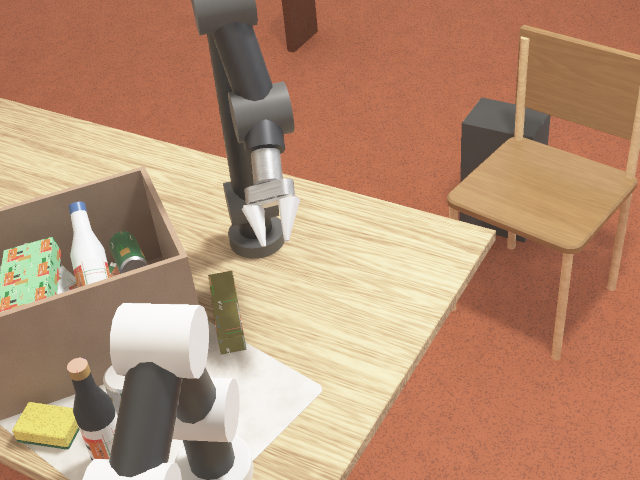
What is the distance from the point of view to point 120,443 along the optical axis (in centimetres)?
111.7

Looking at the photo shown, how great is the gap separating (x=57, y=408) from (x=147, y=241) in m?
0.420

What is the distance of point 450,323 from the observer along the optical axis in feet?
9.757

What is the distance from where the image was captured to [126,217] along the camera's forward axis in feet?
5.846

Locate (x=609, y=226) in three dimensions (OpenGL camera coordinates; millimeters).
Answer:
(1043, 49, -3282)

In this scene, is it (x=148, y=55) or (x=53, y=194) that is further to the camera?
(x=148, y=55)

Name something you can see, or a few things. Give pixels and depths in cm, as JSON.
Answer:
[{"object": "bottle", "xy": [92, 411], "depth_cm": 136.7}, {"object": "can", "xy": [126, 252], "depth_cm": 167.3}]

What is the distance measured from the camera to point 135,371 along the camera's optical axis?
44.47 inches

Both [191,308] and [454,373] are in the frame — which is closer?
[191,308]

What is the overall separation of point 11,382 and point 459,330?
67.56 inches

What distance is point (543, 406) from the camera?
2.682 meters

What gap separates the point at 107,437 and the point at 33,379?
0.224m

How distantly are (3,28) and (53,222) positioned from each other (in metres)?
3.642

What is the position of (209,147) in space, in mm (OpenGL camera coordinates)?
(-472, 395, -3894)

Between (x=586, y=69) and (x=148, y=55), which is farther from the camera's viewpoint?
(x=148, y=55)

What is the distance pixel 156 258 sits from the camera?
1867 millimetres

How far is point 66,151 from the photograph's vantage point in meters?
2.215

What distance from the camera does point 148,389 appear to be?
112.0cm
